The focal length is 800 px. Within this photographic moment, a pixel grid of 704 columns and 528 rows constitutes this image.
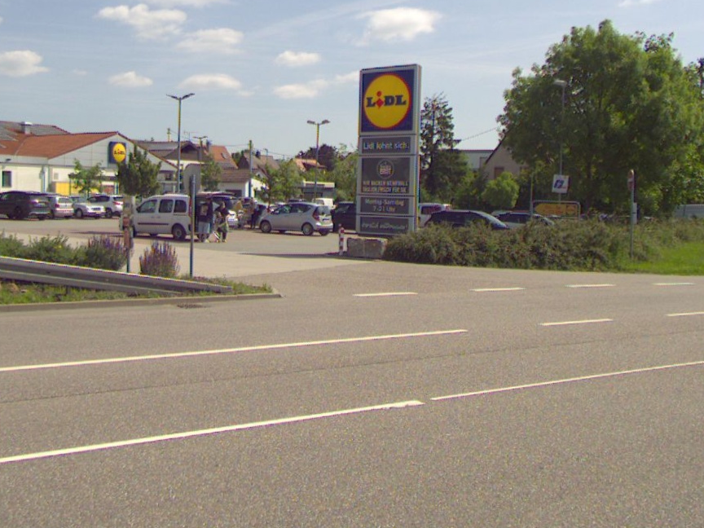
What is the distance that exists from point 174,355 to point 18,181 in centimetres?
6227

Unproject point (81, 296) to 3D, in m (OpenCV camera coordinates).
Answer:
(-4.20, 0.50, 12.02)

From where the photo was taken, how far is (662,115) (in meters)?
30.6

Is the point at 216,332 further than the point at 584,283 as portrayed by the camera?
No

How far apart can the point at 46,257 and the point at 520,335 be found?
784 cm

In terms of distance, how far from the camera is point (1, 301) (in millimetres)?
11153

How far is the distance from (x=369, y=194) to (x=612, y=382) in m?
19.6

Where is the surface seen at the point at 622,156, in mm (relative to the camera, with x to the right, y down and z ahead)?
(9722, -3858, 31392)

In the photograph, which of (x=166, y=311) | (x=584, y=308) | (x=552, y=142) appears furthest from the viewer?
(x=552, y=142)

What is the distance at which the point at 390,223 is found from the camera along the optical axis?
88.0 ft

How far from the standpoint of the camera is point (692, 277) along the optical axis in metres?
20.8

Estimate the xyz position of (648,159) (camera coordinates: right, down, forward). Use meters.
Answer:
(10.56, -3.73, 31.29)

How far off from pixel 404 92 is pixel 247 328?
57.1ft

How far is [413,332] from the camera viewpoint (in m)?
10.2

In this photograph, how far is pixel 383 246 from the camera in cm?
2480

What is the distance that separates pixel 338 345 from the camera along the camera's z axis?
8902 millimetres

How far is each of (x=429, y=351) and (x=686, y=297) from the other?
28.0ft

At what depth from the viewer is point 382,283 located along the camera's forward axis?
16145 mm

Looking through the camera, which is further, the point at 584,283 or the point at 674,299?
the point at 584,283

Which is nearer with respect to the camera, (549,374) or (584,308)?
(549,374)

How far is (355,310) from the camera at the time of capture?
39.8 feet

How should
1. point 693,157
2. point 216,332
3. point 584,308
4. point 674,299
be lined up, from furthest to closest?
1. point 693,157
2. point 674,299
3. point 584,308
4. point 216,332

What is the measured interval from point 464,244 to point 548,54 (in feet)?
35.7
